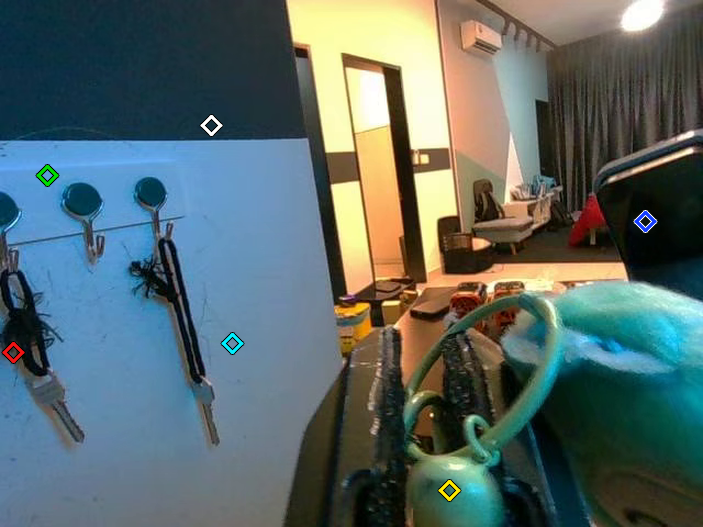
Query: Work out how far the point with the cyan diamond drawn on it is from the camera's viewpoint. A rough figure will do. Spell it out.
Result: thirty-three centimetres
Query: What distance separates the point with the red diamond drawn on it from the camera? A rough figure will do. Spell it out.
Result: twenty-three centimetres
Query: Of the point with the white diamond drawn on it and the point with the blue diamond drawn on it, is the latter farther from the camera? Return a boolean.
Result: false
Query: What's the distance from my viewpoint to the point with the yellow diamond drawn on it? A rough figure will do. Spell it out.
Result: six centimetres
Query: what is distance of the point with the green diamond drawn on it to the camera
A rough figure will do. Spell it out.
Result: twenty-five centimetres
